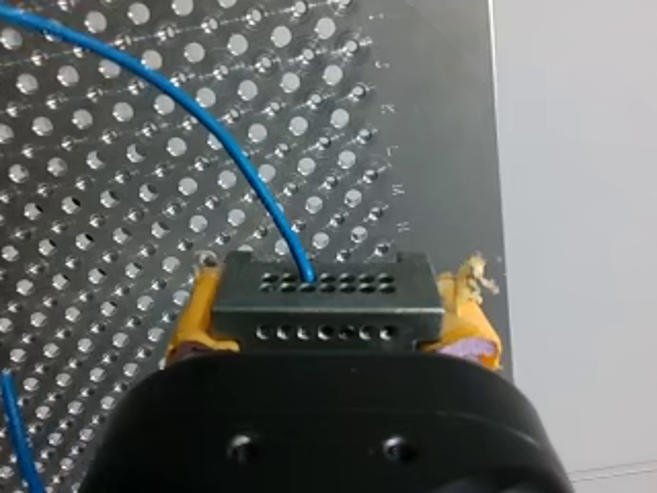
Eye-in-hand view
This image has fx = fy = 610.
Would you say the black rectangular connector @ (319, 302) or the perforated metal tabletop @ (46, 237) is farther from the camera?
the perforated metal tabletop
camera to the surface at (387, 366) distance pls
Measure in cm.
approximately 8.5 cm
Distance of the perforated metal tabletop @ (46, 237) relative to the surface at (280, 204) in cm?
approximately 12.3 cm
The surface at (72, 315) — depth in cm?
approximately 34.1 cm
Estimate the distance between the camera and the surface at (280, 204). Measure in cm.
approximately 31.1 cm
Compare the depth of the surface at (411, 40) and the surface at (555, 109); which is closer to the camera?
the surface at (411, 40)
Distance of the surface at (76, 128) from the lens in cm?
approximately 29.6 cm
